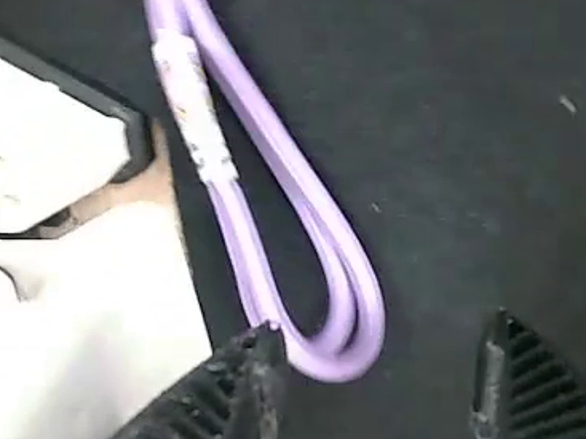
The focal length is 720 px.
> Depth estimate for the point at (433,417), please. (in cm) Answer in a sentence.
In camera coordinates, the point at (433,417) has a depth of 19.1cm.
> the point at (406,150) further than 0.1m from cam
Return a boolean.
True
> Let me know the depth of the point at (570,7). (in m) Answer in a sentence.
Measured from the camera, the point at (570,7) is 0.147m away.
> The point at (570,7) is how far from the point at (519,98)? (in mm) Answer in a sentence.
The segment joining the point at (519,98) and the point at (570,7) has a length of 21mm.
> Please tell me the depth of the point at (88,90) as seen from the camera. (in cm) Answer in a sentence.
The estimated depth of the point at (88,90) from the camera is 18.2cm.
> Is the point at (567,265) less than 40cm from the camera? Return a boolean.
True
